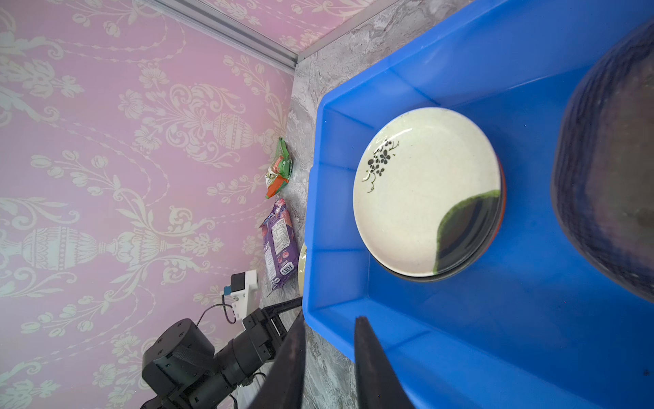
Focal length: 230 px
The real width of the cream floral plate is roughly fifteen centimetres.
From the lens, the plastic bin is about twenty-eight centimetres away.
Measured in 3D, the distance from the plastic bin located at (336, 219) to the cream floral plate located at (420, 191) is ten centimetres.
